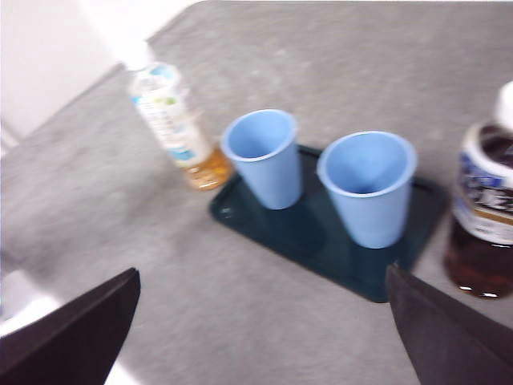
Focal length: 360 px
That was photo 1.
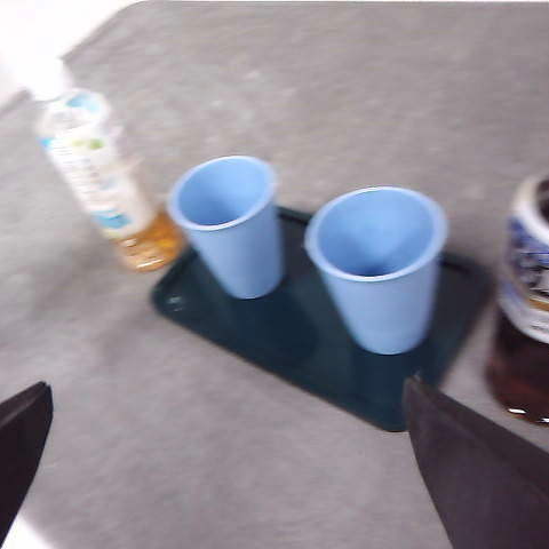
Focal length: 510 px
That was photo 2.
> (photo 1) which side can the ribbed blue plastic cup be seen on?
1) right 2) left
1)
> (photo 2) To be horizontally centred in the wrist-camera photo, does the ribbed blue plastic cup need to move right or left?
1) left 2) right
1)
